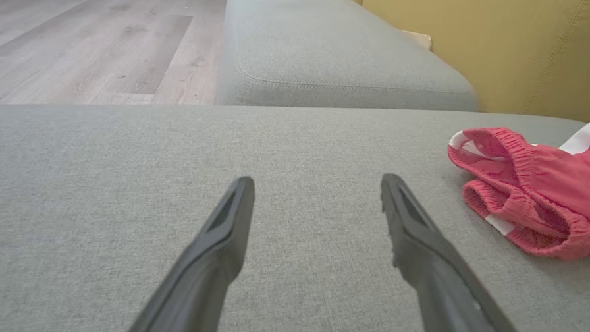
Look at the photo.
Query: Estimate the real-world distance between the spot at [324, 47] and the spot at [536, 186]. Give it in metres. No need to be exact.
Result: approx. 0.54 m
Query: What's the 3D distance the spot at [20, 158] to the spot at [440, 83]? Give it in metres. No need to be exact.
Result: approx. 0.69 m
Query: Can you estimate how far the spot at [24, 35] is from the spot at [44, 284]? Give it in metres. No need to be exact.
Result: approx. 1.93 m
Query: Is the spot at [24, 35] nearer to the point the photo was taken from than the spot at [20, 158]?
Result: no
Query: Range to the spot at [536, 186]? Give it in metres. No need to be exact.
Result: approx. 0.24 m
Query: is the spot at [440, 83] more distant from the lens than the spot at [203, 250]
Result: yes
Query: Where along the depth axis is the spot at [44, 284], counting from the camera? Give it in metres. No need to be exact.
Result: approx. 0.19 m
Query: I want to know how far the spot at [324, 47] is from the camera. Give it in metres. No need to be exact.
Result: approx. 0.69 m
